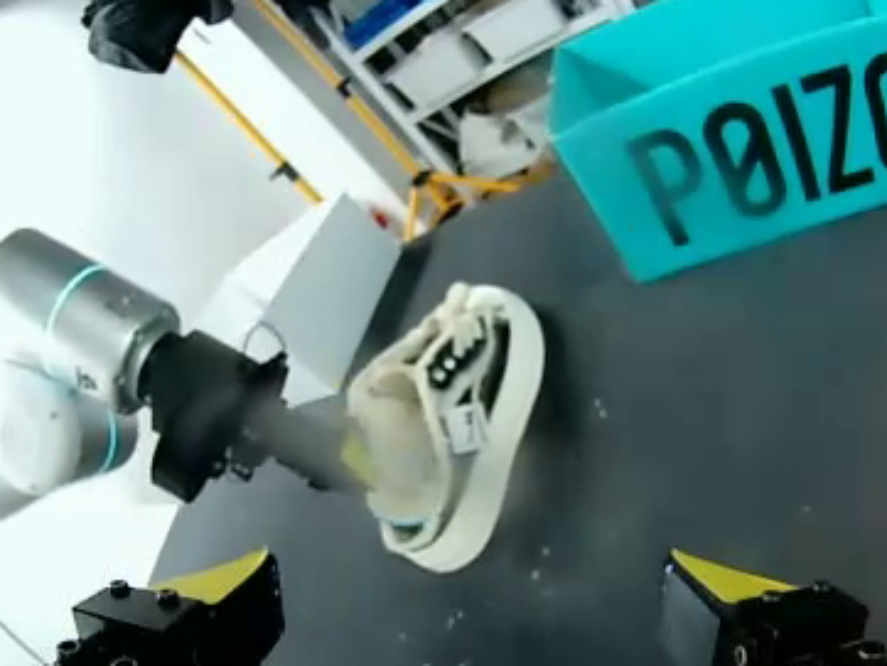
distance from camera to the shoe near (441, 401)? 370 mm
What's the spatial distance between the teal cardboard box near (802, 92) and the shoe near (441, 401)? 344 mm
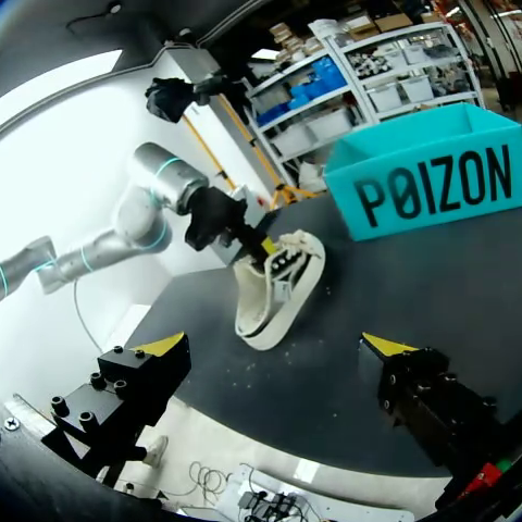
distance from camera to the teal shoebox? 267 mm
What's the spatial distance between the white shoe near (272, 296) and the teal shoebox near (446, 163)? 360 mm
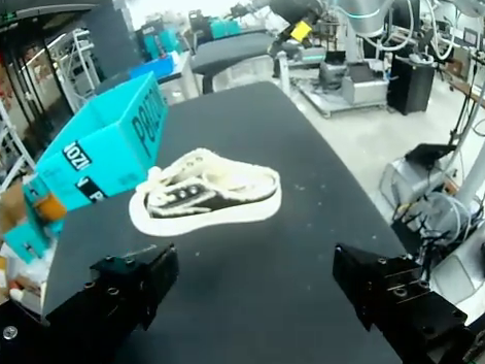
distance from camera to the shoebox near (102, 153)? 357 mm
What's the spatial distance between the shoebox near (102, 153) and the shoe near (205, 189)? 259 mm
